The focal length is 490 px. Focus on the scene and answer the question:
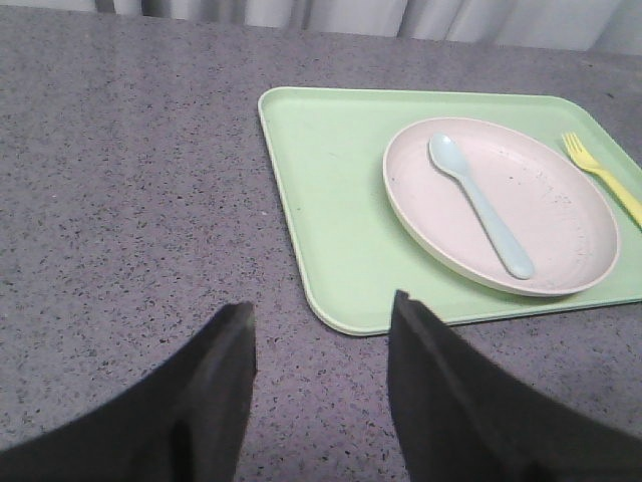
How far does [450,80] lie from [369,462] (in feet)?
1.46

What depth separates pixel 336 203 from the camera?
399mm

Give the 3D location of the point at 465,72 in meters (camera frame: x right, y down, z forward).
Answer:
(0.176, -0.177, 0.602)

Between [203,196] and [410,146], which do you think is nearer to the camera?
[203,196]

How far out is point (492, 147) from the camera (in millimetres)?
479

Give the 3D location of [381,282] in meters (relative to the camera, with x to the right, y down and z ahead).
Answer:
(0.043, 0.046, 0.353)

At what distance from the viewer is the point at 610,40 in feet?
2.40

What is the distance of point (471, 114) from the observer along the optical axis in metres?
0.53

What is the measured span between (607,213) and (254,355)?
399mm

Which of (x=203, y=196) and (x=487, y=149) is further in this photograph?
(x=487, y=149)

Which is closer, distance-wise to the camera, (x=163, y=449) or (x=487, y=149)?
(x=163, y=449)

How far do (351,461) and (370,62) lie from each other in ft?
1.43

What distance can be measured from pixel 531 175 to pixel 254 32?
33.7 cm

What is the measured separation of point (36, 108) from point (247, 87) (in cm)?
18.3

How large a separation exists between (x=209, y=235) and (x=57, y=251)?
0.10m

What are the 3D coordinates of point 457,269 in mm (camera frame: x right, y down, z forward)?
(97, 36, 351)

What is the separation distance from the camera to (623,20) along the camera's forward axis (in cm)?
70.8

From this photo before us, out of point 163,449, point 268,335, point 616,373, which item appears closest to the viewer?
point 163,449

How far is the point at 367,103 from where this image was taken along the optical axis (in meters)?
0.51

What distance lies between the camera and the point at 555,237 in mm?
419

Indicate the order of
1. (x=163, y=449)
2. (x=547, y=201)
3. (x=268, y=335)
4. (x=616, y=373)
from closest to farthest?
(x=163, y=449)
(x=268, y=335)
(x=616, y=373)
(x=547, y=201)

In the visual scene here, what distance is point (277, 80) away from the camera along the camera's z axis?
19.86 inches

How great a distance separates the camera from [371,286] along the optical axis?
1.144 feet
